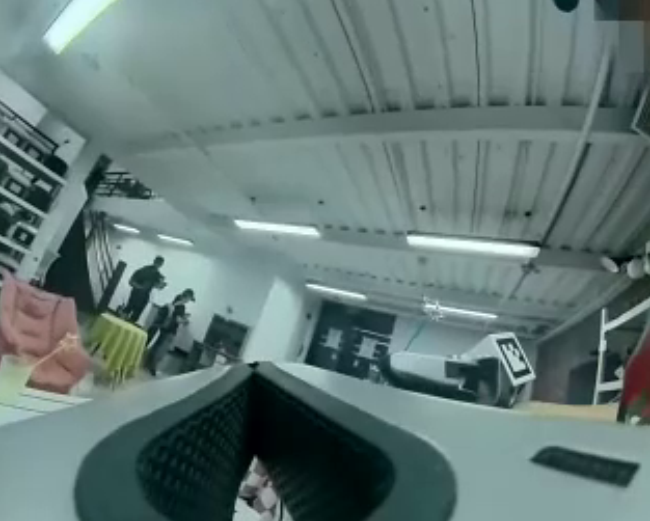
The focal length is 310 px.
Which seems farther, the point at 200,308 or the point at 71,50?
the point at 200,308

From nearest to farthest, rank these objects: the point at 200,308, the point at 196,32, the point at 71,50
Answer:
the point at 196,32
the point at 71,50
the point at 200,308

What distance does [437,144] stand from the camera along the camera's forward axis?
2.380 m

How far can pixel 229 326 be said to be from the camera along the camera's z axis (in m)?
4.973

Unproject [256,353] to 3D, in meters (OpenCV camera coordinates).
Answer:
(-1.064, 1.540, 4.977)

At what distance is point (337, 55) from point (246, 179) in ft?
7.301

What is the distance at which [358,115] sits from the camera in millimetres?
2250

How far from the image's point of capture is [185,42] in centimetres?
182.0

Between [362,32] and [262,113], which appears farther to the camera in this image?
[262,113]

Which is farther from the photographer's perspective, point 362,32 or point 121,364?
point 121,364

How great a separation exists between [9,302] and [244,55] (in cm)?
238.7

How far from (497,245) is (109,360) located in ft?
13.385

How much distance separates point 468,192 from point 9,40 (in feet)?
16.204

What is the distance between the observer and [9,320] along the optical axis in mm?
1327

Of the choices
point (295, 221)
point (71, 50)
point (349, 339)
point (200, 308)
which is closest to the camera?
point (71, 50)

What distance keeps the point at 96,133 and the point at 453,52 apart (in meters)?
4.048

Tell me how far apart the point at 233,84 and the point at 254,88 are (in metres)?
0.180

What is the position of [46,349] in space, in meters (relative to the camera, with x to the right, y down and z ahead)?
(-1.881, 0.707, 1.639)

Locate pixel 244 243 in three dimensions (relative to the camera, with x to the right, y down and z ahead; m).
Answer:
(-1.360, -0.270, 5.198)

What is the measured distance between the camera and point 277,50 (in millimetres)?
1820

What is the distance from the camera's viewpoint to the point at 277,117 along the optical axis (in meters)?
2.490

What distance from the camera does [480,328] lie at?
5687 mm

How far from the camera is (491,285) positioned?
489.8cm
